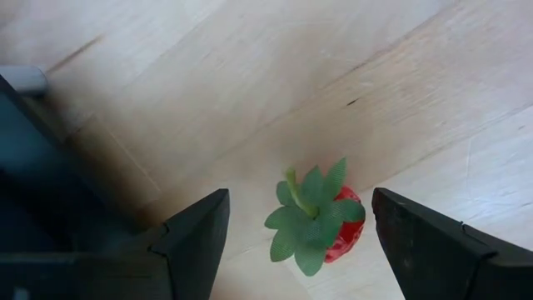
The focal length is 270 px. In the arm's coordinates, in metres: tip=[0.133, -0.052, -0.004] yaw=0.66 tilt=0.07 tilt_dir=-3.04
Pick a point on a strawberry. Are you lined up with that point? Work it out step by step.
Strawberry: pixel (321, 221)
Where the gripper would land: (293, 200)
Gap right in the image ≈ 0.010 m
Gap up in the image ≈ -0.003 m
Image right, in the arm's axes = (cos(yaw), sin(yaw)) = (cos(0.66), sin(0.66)) = (0.790, 0.613)
Image up, in the arm's axes = (-sin(yaw), cos(yaw)) = (-0.613, 0.790)
Move = gap right · image right + gap up · image up = 0.010 · (0.790, 0.613) + (-0.003) · (-0.613, 0.790) = (0.010, 0.004) m
Target = tip + move = (0.133, -0.052) + (0.010, 0.004) = (0.143, -0.048) m
Distance to move = √(0.010² + 0.004²) = 0.011 m
Lined up (within 0.02 m)? 0.011 < 0.02, so yes
